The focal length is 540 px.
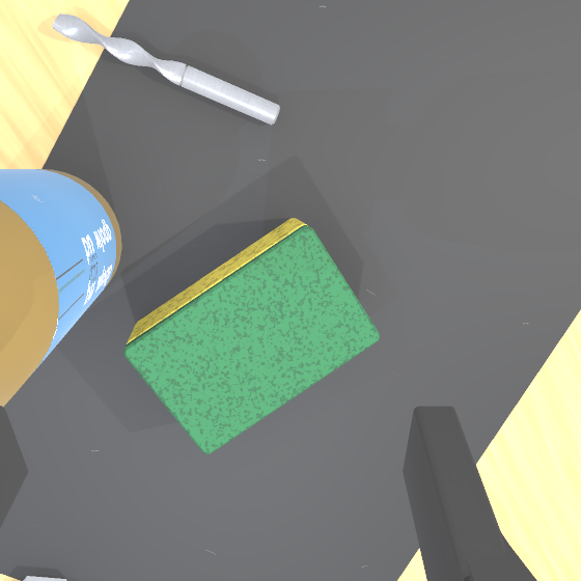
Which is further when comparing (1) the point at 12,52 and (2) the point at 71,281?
(1) the point at 12,52

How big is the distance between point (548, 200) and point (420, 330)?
0.291 feet

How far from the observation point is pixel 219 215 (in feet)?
0.788

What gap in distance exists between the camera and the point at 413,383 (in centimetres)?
27.4

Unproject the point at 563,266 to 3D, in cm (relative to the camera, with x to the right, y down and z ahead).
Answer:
(13.8, -1.2, 27.2)

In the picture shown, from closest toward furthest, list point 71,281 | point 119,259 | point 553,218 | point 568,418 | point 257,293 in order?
point 71,281 → point 257,293 → point 119,259 → point 553,218 → point 568,418

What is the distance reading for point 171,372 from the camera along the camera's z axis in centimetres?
21.4

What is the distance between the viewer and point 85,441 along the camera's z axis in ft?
0.835

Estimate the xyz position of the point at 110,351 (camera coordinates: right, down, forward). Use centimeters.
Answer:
(-8.3, 2.8, 24.7)

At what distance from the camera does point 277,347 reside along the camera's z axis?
0.715 feet

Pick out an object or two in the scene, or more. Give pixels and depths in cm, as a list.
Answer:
- sponge (250, 335): 21.5 cm

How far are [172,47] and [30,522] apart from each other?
23.0cm

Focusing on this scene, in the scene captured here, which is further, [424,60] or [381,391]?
[381,391]

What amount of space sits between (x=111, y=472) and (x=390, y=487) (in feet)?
0.470

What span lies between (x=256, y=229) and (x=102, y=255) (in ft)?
0.247

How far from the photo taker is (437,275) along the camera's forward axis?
26.2 cm

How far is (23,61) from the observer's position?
21.6cm

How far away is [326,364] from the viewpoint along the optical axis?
0.731 ft
